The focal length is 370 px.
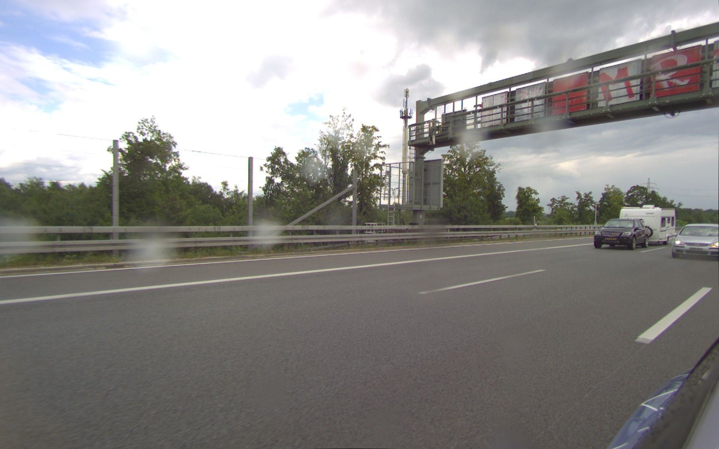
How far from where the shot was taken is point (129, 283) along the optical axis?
8.27 metres

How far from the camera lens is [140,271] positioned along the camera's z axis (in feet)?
33.0

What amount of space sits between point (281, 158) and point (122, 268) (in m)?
25.5

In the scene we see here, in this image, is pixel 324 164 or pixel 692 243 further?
pixel 324 164

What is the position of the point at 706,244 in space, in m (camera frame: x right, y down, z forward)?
(14.43, 0.96, 15.23)

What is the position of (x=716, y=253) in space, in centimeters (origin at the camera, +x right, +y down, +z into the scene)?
(1473, 131, 1512)

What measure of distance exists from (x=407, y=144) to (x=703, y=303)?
18255 mm

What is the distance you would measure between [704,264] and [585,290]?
887 centimetres

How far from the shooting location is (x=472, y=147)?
165 ft

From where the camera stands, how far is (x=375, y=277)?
953 cm

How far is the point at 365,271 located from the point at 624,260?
10639 millimetres

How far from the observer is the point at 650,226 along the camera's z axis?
80.4 feet

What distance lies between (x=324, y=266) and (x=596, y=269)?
839 cm

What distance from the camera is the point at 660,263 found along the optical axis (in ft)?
42.4

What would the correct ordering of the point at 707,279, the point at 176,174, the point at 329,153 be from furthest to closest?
the point at 329,153 → the point at 176,174 → the point at 707,279

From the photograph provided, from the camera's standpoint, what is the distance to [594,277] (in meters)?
9.55

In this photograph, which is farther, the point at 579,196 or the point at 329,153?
the point at 579,196

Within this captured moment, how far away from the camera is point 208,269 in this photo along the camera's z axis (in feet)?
35.3

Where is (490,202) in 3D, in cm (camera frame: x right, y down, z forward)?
(2080, -258, 5677)

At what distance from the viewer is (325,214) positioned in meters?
31.3

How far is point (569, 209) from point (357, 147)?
173ft

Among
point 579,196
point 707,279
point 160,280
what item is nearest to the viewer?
point 160,280

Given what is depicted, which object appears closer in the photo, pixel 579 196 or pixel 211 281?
pixel 211 281
